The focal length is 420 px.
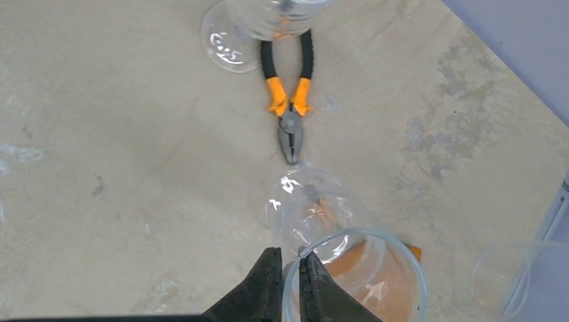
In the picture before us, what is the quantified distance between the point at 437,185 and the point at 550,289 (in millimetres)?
238

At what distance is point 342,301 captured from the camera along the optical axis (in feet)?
0.30

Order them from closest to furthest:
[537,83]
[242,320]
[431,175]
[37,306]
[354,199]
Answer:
1. [242,320]
2. [37,306]
3. [354,199]
4. [431,175]
5. [537,83]

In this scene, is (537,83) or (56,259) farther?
(537,83)

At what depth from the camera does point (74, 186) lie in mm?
358

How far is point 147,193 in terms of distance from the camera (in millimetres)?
377

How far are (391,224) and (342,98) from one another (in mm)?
149

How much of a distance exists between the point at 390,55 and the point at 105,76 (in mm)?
287

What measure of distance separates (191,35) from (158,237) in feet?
0.61

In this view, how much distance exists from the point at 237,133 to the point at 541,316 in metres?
0.46

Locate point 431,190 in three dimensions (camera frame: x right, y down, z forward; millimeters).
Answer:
(170, 34, 473)

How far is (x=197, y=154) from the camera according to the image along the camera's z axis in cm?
39.0

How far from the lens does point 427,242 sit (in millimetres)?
472

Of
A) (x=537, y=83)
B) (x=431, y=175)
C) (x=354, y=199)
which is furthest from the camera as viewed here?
(x=537, y=83)

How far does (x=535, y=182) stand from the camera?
1.719ft

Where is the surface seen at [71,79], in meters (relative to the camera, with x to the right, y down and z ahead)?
(-0.179, -0.068, 0.357)

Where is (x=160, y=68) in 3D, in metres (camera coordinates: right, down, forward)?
(-0.110, -0.082, 0.380)

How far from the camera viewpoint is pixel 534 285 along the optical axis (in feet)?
1.80

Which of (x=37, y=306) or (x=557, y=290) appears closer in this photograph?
(x=37, y=306)

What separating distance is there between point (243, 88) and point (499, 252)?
0.38 meters

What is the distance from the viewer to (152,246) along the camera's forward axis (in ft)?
1.24

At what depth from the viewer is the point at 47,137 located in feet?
1.15

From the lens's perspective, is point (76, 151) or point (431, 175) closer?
point (76, 151)
